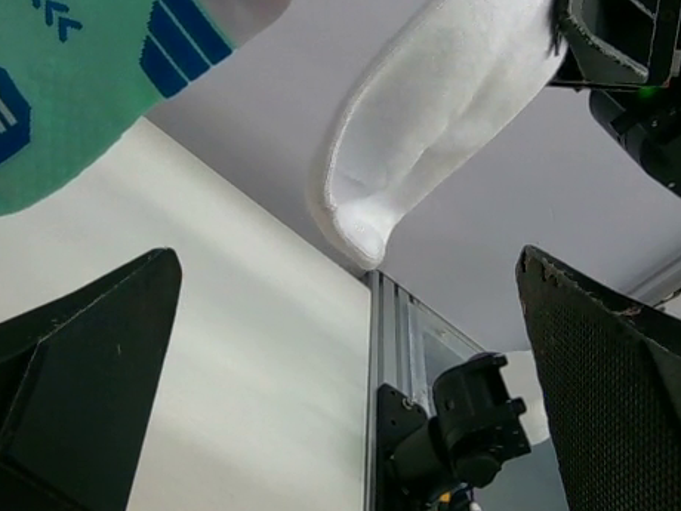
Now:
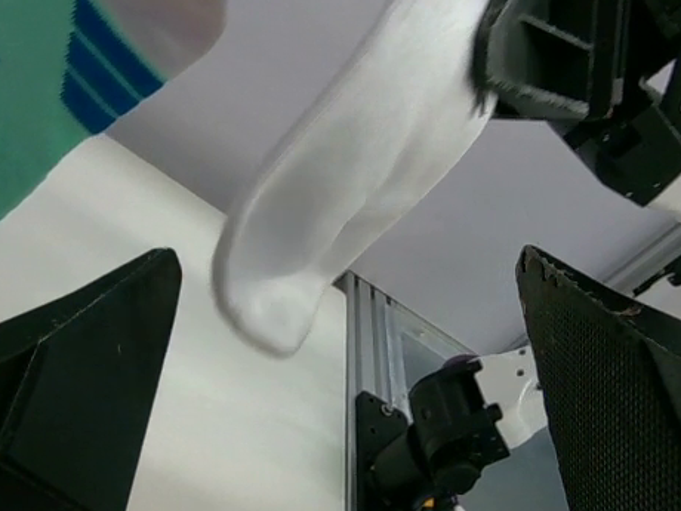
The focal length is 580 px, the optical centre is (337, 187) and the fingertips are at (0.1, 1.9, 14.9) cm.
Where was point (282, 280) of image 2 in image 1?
[358, 204]
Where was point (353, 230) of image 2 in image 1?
[430, 160]
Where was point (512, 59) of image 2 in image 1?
[587, 8]
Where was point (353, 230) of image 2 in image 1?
[430, 160]
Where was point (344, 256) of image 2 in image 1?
[415, 192]
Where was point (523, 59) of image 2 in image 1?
[594, 13]
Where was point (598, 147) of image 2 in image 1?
[646, 132]
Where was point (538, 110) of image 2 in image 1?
[600, 67]
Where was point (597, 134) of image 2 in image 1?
[645, 119]
